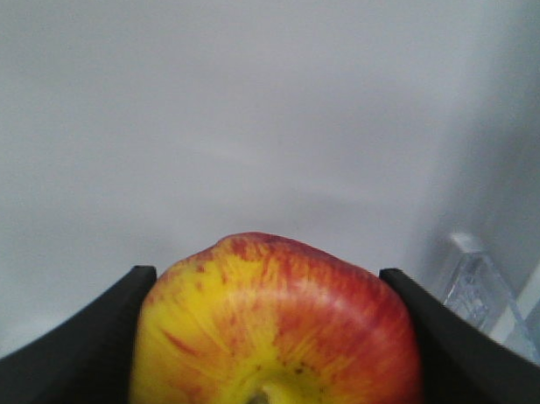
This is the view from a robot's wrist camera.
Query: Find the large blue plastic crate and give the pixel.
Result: I don't see a large blue plastic crate.
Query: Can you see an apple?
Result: yes
